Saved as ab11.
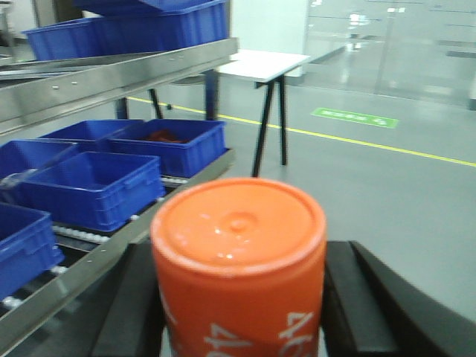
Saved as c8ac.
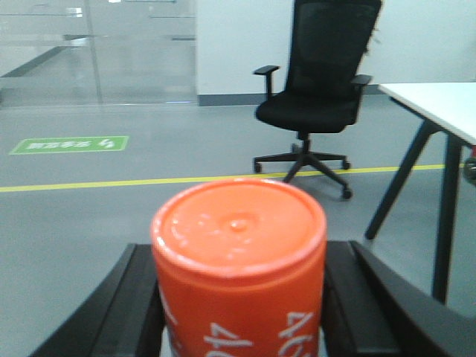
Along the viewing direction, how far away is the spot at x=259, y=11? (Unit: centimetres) Around 327.6 cm.
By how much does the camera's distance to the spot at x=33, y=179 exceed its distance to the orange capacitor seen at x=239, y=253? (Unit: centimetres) Around 216.6 cm.
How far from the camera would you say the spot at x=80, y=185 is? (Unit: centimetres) Around 217.9 cm.
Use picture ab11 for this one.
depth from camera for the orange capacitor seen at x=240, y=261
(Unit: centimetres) Around 8.1 cm.
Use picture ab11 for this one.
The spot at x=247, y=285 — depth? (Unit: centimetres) Around 7.9 cm.
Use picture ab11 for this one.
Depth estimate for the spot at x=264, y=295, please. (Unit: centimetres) Around 8.1 cm.
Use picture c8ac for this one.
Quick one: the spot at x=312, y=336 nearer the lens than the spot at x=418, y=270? Yes.
